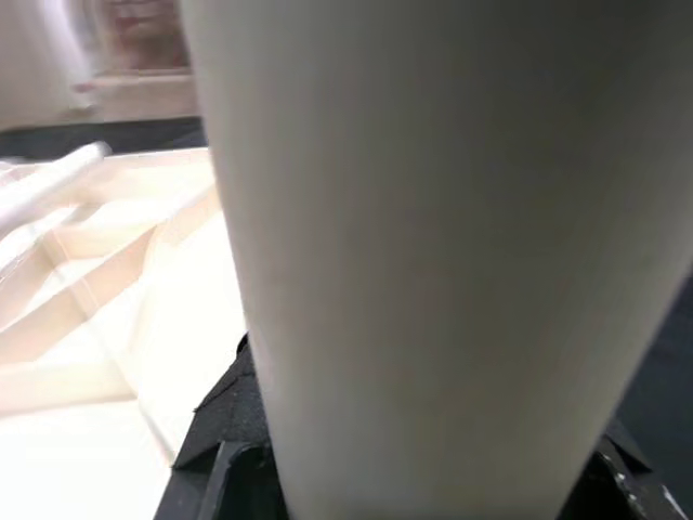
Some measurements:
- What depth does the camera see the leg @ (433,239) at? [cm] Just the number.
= 4.5
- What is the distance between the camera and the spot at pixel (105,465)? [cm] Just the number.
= 22.2
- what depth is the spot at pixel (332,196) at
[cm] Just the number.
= 4.6
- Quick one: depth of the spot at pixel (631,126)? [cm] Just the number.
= 4.0
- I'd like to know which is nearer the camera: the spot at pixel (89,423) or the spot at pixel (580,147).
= spot at pixel (580,147)
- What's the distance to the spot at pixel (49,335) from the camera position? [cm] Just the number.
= 28.8
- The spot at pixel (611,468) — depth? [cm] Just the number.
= 6.0
